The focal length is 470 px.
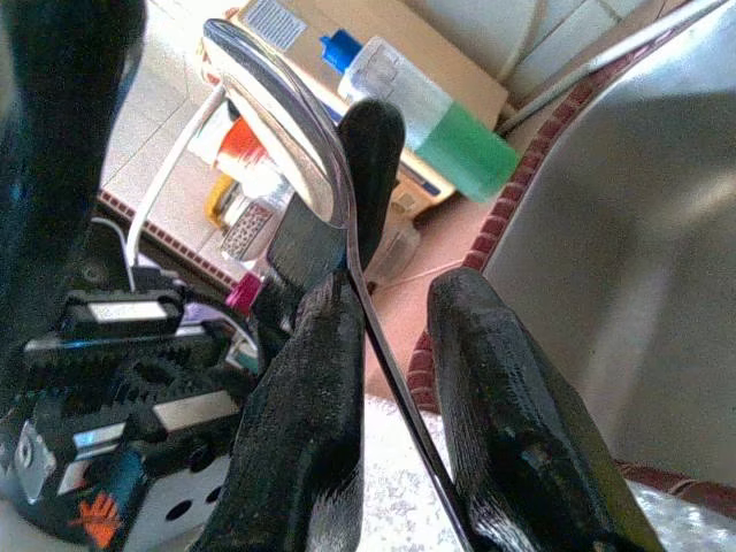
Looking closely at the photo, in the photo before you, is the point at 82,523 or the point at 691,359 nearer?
the point at 82,523

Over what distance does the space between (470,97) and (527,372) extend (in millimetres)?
467

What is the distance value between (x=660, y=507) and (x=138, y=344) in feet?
0.457

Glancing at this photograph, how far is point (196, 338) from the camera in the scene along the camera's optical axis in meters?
0.134

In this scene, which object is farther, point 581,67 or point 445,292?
point 581,67

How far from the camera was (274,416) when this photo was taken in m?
0.061

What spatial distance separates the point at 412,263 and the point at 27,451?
0.447 m

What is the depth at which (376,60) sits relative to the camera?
0.386 metres

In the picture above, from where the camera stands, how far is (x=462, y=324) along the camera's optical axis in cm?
7.5

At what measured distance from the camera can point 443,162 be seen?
416 mm

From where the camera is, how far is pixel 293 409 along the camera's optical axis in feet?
0.201

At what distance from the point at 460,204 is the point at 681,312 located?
0.219 meters

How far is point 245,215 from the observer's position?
53.4cm

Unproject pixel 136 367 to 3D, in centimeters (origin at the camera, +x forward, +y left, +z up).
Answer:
(11.3, 5.7, -2.3)

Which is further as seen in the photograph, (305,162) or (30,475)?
(305,162)

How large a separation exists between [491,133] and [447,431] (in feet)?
1.215

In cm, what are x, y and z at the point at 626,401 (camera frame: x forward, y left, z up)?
(33.5, -18.9, -9.4)

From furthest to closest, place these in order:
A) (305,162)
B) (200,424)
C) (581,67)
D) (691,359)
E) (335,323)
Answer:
(581,67), (691,359), (305,162), (200,424), (335,323)

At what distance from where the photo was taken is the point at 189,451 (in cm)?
9.7

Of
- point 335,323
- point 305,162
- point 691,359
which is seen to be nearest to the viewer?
point 335,323

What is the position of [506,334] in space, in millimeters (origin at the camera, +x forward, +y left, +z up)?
(70, -21, -9)

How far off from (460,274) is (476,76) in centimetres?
45.4

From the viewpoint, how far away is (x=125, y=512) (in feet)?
0.301
